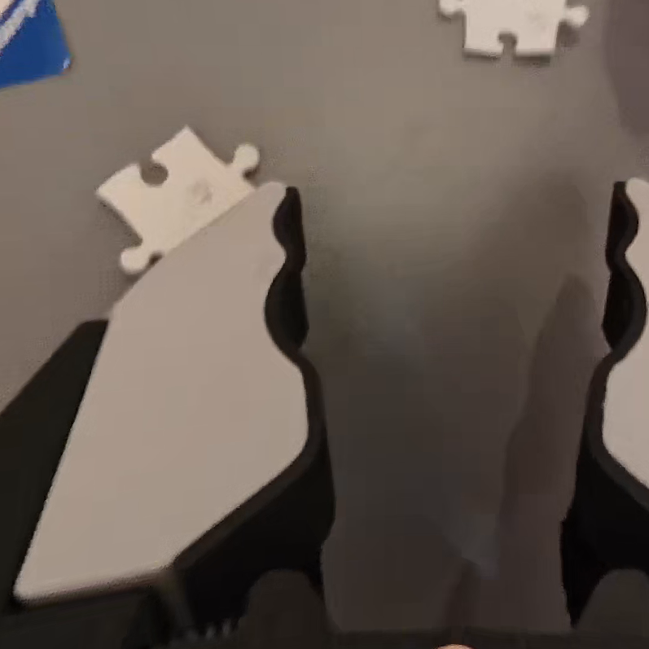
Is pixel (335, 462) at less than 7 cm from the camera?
nope
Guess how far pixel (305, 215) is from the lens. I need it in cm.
Around 15.7 cm.
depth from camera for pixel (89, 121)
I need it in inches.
Approximately 6.3 in.
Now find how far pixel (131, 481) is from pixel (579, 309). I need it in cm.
About 11.3 cm apart.
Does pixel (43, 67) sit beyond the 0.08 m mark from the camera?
yep
